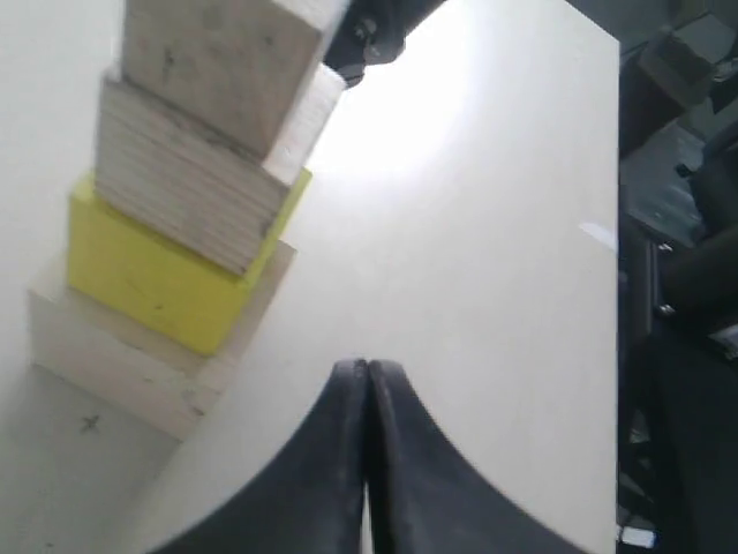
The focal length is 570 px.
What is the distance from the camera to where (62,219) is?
30.7 centimetres

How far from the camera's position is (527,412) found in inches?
15.25

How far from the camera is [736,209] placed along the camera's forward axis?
118.6 cm

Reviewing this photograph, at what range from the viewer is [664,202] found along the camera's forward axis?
1968mm

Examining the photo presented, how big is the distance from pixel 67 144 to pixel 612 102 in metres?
0.584

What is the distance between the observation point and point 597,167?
584 millimetres

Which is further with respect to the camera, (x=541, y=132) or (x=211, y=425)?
(x=541, y=132)

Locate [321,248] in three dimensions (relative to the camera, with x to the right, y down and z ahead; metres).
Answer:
(-0.030, -0.002, 0.376)

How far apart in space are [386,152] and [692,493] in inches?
14.29

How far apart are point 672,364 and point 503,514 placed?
0.461m

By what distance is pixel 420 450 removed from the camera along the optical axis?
0.269 ft

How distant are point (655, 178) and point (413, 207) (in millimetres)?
1823

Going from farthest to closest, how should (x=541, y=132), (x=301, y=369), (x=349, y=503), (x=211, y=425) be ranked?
(x=541, y=132) > (x=301, y=369) > (x=211, y=425) > (x=349, y=503)

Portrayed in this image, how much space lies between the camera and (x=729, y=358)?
0.490 meters

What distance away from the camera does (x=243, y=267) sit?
0.173 meters

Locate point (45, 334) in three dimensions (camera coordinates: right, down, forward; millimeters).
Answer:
(-131, 34, 234)

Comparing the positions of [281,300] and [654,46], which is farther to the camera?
[654,46]

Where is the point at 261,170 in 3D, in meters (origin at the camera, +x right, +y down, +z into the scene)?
(-0.027, -0.020, 0.143)

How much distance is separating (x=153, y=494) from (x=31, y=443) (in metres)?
0.058

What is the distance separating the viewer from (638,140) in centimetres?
199.9

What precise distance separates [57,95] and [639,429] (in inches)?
20.47

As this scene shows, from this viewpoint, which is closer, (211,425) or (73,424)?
(73,424)

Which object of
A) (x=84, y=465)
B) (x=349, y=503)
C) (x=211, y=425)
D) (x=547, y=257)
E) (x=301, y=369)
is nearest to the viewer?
(x=349, y=503)
